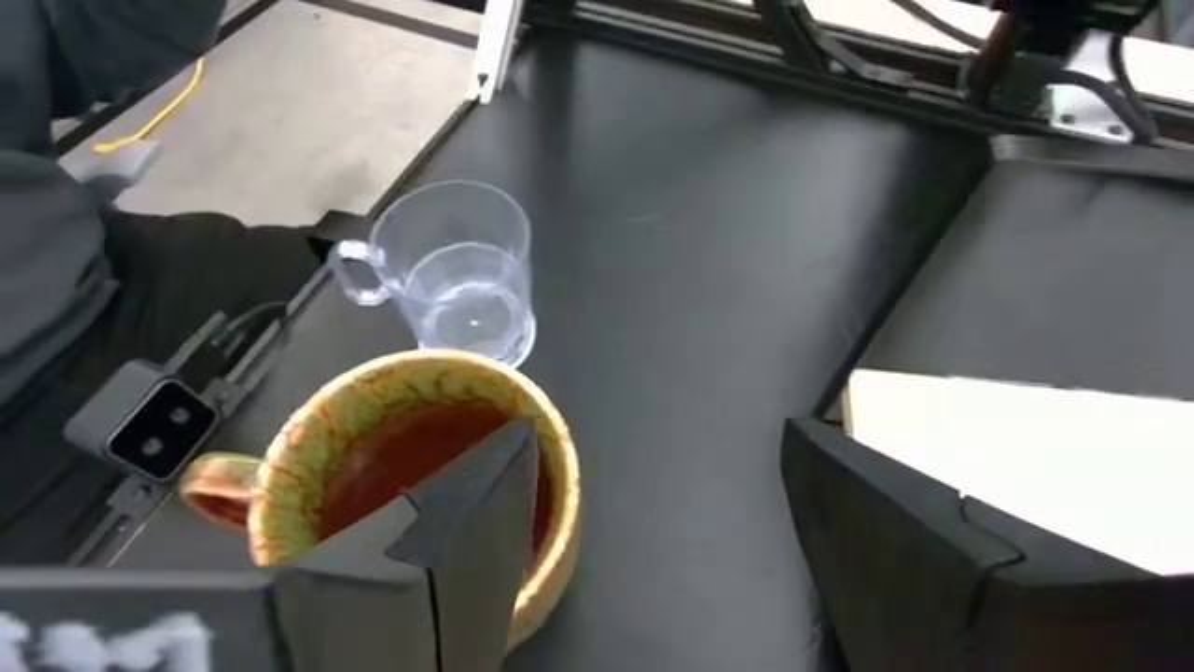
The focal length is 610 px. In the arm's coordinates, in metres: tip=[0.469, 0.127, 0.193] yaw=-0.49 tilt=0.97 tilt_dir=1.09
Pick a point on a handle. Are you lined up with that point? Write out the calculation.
Handle: pixel (217, 484)
Spot straight below the gripper: (631, 636)
Gap right in the image ~ -0.143 m
Gap up in the image ~ 0.029 m
Image right, in the arm's axes = (cos(yaw), sin(yaw)) = (cos(-0.49), sin(-0.49)) = (0.882, -0.471)
Image up, in the arm's axes = (-sin(yaw), cos(yaw)) = (0.471, 0.882)
Move = gap right * image right + gap up * image up = -0.143 * (0.882, -0.471) + 0.029 * (0.471, 0.882) = (-0.112, 0.093) m
New position = tip + move = (0.469, 0.127) + (-0.112, 0.093) = (0.357, 0.220) m
Distance to move = sqrt((-0.112)**2 + 0.093**2) = 0.146 m
Lined up (within 0.02 m)? 0.146 >= 0.02, so no
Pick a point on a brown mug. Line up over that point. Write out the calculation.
Brown mug: pixel (420, 402)
Spot straight below the gripper: (631, 636)
Gap right in the image ~ -0.081 m
Gap up in the image ~ 0.065 m
Image right, in the arm's axes = (cos(yaw), sin(yaw)) = (cos(-0.49), sin(-0.49)) = (0.882, -0.471)
Image up, in the arm's axes = (-sin(yaw), cos(yaw)) = (0.471, 0.882)
Move = gap right * image right + gap up * image up = -0.081 * (0.882, -0.471) + 0.065 * (0.471, 0.882) = (-0.041, 0.095) m
New position = tip + move = (0.469, 0.127) + (-0.041, 0.095) = (0.428, 0.222) m
Distance to move = sqrt((-0.041)**2 + 0.095**2) = 0.103 m
Lined up already (within 0.02 m)? 0.103 >= 0.02, so no
